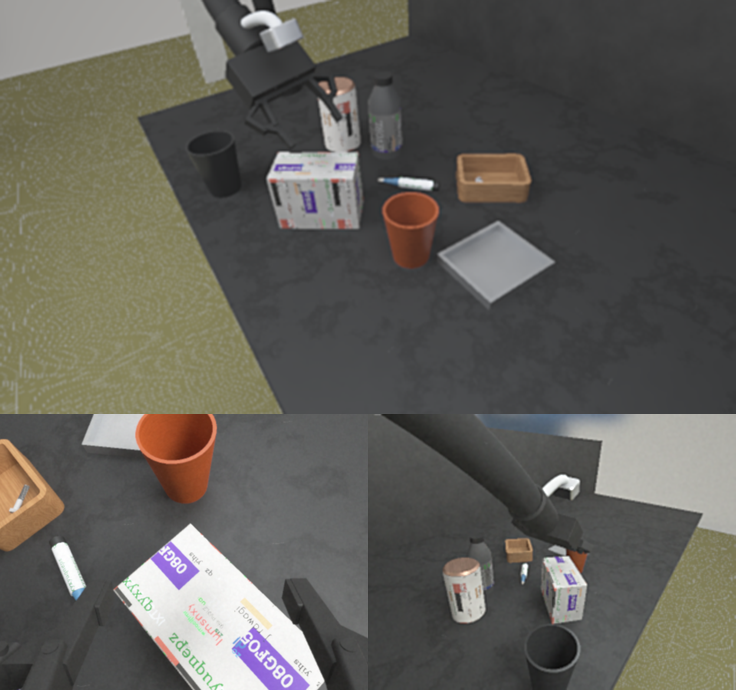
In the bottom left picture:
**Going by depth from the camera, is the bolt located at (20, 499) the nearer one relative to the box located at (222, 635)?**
No

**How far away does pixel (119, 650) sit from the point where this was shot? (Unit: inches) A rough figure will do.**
10 inches

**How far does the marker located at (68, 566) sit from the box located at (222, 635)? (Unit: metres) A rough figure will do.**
0.18 metres

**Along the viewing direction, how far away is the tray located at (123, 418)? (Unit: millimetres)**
340 millimetres

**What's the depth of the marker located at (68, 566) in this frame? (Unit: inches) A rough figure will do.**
11 inches

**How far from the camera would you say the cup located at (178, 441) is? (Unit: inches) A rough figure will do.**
11 inches

